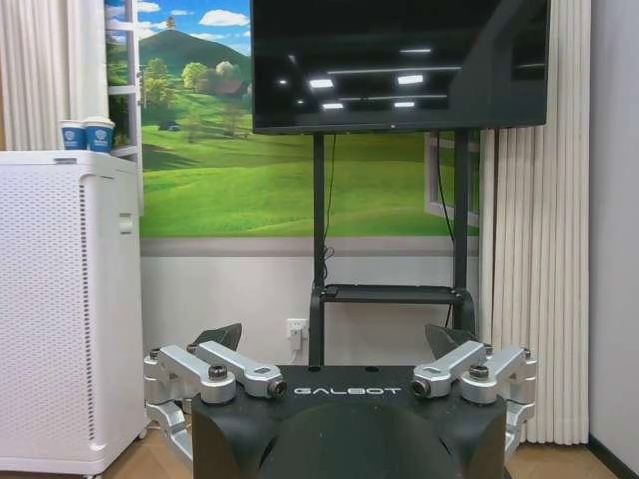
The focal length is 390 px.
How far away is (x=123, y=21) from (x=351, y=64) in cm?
101.8

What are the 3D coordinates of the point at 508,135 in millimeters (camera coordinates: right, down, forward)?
(682, -379, 1367)

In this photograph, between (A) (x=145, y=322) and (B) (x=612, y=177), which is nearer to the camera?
(B) (x=612, y=177)

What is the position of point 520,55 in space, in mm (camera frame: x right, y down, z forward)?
(652, -594, 1228)

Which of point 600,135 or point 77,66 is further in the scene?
point 77,66

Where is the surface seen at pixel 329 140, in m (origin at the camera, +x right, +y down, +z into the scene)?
(0.061, -0.408, 1.556)

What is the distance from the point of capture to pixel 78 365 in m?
1.194

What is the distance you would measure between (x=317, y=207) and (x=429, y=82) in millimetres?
569

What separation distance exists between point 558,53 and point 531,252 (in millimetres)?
697

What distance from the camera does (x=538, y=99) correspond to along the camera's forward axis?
1.229 meters

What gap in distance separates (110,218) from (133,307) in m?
0.345

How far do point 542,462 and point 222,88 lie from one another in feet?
6.020

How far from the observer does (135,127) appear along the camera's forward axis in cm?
162.7

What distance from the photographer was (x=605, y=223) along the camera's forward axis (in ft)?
4.334

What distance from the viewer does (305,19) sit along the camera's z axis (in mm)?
1293

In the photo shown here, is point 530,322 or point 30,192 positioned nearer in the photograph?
point 30,192

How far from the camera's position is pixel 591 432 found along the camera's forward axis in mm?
1412

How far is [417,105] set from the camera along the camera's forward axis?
1.276 m

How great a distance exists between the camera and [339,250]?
1.591 meters

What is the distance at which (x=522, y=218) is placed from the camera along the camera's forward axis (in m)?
1.382

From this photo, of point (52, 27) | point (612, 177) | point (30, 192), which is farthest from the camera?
point (52, 27)

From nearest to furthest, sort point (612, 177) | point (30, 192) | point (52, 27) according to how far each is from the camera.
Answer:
point (30, 192), point (612, 177), point (52, 27)

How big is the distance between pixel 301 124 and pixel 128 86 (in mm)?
824
